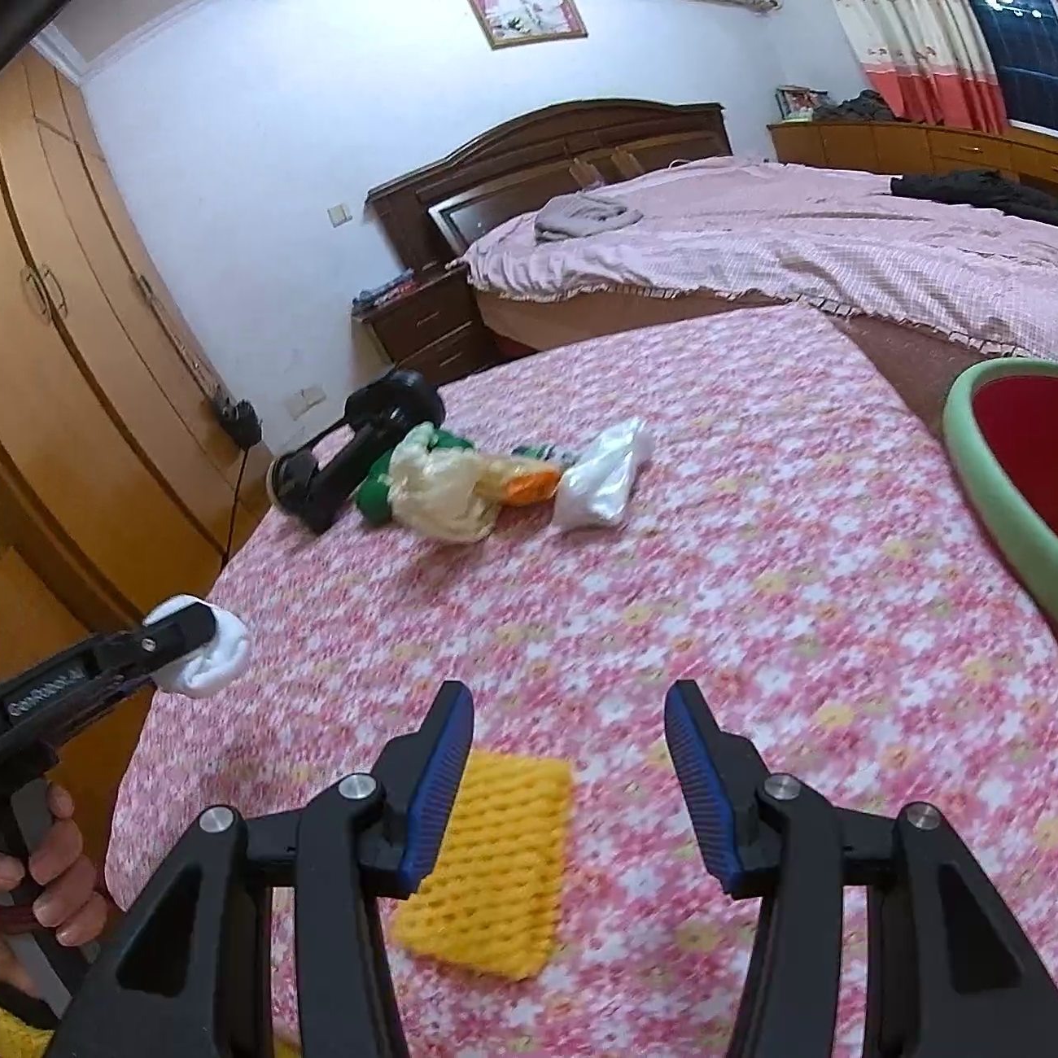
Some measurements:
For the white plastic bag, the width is 1.3 inches.
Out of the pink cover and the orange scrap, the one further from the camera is the pink cover.
